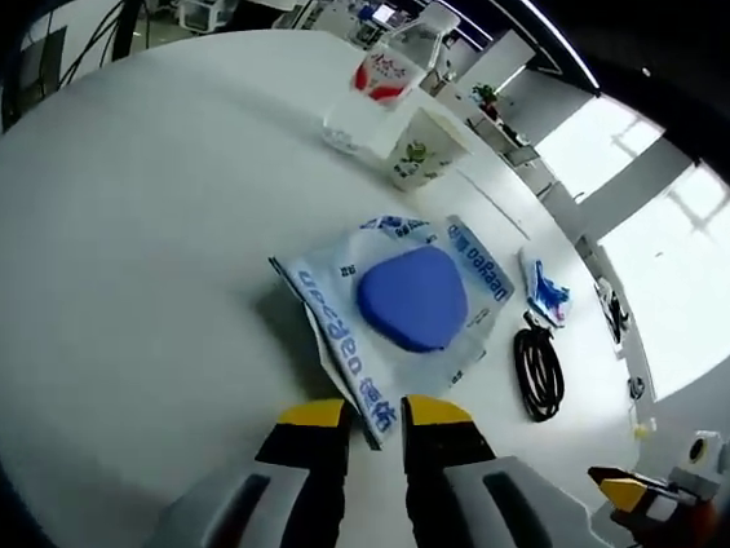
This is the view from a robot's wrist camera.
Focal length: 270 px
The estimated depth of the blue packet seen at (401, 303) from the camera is 17.3 centimeters.
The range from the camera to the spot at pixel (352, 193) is 22.5 centimeters.
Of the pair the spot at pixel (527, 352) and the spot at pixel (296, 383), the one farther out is the spot at pixel (527, 352).
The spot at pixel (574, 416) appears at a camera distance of 26.7 centimeters.
